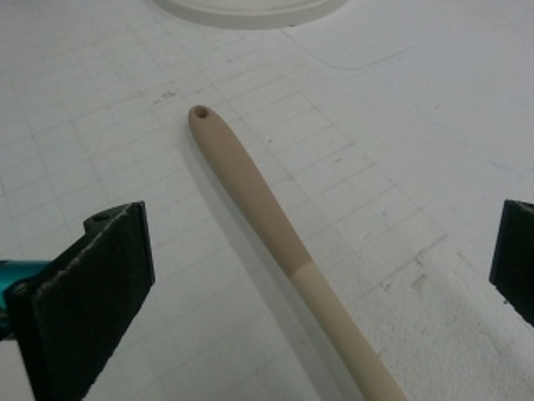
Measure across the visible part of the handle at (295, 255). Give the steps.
True size ≈ 1.4 cm
Endpoints: (281, 266), (306, 249)
Size in the image = √((306 − 281)² + (266 − 249)²) = 30 px
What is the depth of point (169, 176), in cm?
20.3
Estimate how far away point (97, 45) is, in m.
0.277
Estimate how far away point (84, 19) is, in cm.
29.9
